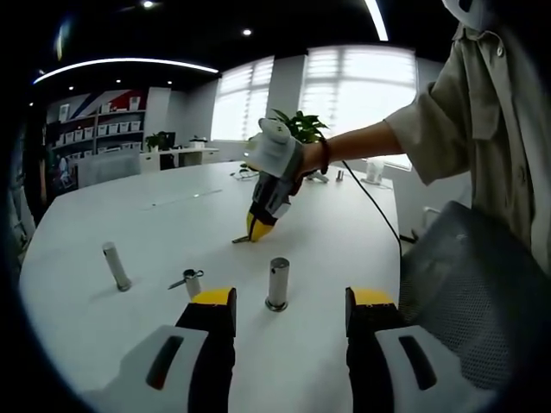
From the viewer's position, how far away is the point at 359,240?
364mm

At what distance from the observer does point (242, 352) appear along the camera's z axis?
0.130m

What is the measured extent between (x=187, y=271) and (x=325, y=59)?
3.157m

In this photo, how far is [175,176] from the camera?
796mm

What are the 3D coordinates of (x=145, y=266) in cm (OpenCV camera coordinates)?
(-20.1, 9.0, 21.6)

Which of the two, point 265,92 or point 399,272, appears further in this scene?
point 265,92

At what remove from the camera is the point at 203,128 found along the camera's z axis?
161.09 inches

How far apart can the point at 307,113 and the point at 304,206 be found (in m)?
2.440

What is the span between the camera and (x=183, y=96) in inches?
170.58

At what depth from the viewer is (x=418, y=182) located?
1753 millimetres

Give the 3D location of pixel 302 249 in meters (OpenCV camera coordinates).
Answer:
(0.048, 0.078, 0.319)

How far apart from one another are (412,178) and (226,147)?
3434mm

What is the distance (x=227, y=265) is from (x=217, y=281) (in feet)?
0.127

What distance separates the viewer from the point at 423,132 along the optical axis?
19.3 cm

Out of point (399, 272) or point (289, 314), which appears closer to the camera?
point (289, 314)

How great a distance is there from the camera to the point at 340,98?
2137mm

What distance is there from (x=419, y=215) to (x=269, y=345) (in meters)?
2.481

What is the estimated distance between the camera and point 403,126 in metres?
0.216

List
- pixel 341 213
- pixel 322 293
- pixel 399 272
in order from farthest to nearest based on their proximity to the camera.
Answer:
pixel 341 213 → pixel 399 272 → pixel 322 293

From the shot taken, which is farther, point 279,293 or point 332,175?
point 332,175

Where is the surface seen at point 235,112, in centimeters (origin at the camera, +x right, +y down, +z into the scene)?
(-86.0, -195.3, 338.5)

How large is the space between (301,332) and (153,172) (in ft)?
3.471

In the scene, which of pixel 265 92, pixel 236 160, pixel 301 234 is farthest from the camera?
pixel 236 160
